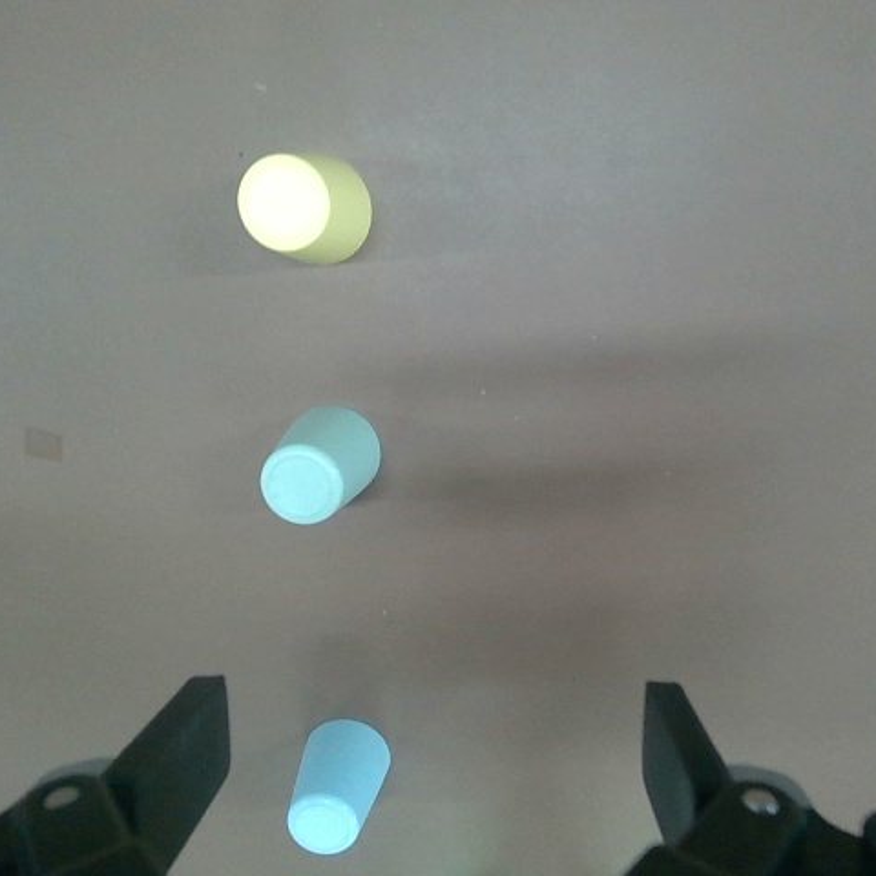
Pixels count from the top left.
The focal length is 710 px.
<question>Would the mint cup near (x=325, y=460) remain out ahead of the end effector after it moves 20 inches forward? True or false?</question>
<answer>False</answer>
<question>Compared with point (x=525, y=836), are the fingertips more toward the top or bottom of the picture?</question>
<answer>Top</answer>
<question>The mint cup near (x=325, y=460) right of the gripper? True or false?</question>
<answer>False</answer>
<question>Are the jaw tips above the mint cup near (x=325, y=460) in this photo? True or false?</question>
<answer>False</answer>
